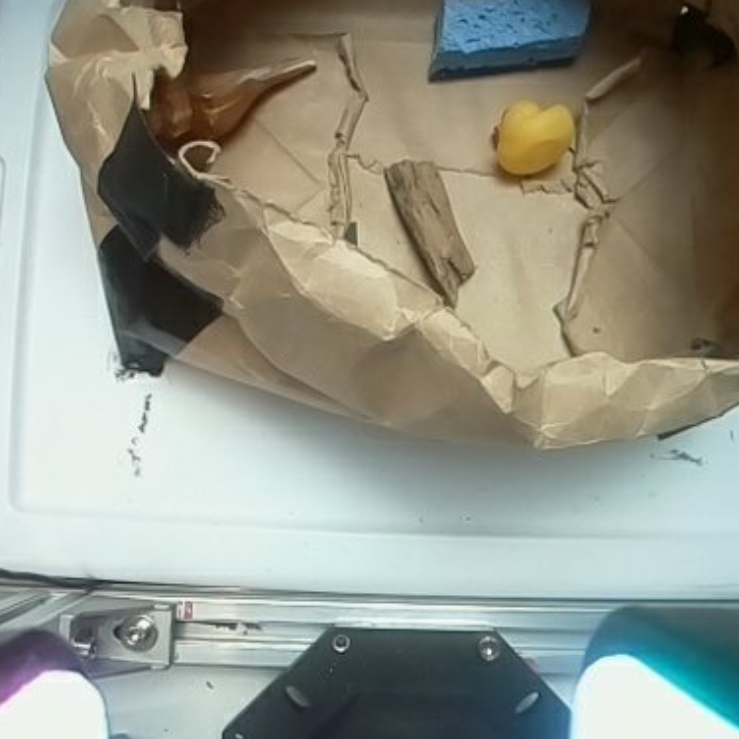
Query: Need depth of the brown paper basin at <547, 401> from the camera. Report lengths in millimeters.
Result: about 168 millimeters
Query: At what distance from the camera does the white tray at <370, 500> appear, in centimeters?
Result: about 27.9 centimeters
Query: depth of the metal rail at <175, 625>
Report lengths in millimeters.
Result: about 281 millimeters
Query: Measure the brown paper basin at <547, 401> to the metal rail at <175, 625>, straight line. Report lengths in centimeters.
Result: about 18.9 centimeters
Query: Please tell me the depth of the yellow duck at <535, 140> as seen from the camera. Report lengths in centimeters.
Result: about 26.4 centimeters
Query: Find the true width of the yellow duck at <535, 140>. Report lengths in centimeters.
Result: about 3.3 centimeters
